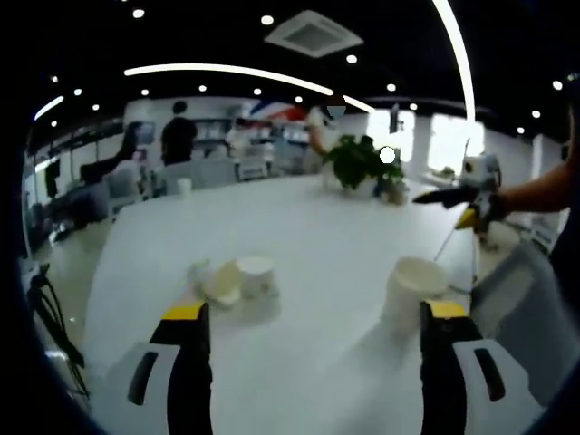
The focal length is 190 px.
The spot at (450,320) lies at roughly 6.8 centimetres from the camera.
The spot at (350,139) has a depth from the camera of 88.0 centimetres.
Judging by eye, the spot at (343,271) is 37.6 centimetres from the camera.
From where the picture was taken, the spot at (340,332) is about 23.7 centimetres away.
Along the camera's viewing axis, the spot at (357,174) is 83.5 centimetres out.
The vector from the spot at (357,174) to the spot at (343,271) has a length of 57.8 centimetres.
From where the picture was taken, the spot at (376,131) is about 507.3 centimetres away.
